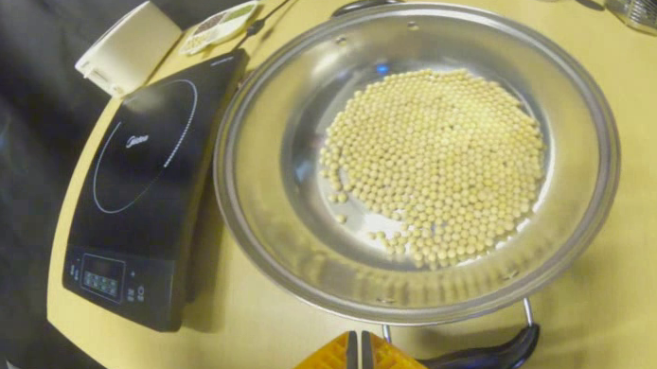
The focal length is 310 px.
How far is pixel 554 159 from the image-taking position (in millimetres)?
180

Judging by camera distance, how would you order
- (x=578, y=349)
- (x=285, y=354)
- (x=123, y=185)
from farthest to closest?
(x=123, y=185) > (x=285, y=354) > (x=578, y=349)

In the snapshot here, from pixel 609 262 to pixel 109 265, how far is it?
0.45 metres

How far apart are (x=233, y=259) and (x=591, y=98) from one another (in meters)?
0.32

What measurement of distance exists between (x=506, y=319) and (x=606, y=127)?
163mm

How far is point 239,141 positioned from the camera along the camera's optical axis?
9.20 inches

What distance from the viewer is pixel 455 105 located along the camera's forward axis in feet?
0.77

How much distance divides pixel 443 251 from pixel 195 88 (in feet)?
1.06

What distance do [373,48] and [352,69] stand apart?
3.0 centimetres

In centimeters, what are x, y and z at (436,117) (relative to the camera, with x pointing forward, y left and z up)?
(23.7, -8.9, 6.5)

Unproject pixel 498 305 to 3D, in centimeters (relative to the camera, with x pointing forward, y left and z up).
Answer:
(12.1, -8.3, -6.6)

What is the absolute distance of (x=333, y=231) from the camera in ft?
0.72

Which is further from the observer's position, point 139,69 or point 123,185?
point 139,69

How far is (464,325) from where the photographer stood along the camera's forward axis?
170 millimetres

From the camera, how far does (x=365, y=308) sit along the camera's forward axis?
5.56 inches

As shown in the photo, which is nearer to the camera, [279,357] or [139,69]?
[279,357]

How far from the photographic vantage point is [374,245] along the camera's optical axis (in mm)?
207

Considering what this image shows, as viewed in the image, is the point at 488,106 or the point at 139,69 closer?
the point at 488,106

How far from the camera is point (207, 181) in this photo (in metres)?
0.30

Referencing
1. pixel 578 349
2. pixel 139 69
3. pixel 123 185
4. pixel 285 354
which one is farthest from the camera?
pixel 139 69

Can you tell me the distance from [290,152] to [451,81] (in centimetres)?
16.0

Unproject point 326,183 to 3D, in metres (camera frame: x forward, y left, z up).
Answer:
(0.246, 0.002, 0.001)

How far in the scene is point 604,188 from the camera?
0.12 m
